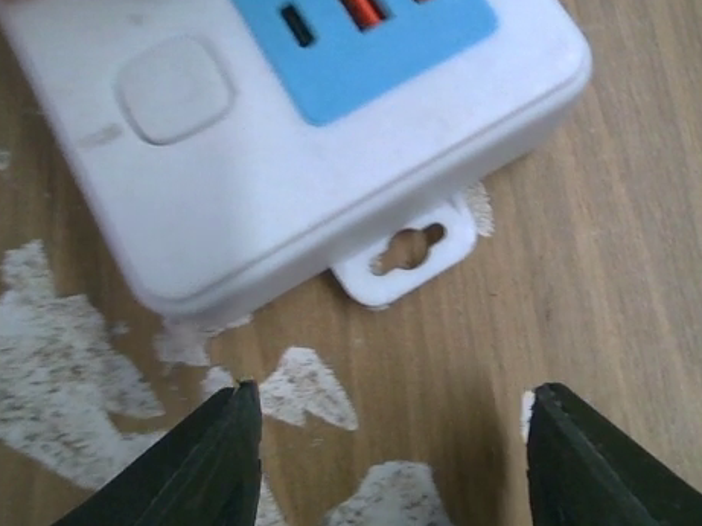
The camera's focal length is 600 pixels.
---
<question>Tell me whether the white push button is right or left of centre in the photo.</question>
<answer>left</answer>
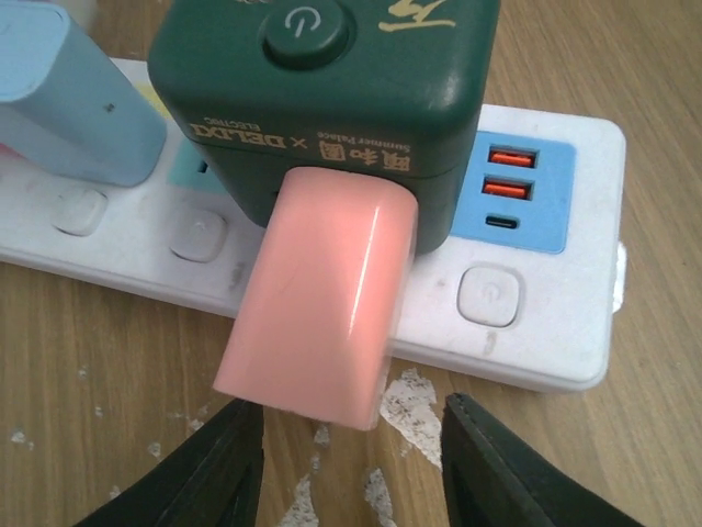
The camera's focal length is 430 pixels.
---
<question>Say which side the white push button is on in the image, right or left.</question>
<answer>right</answer>
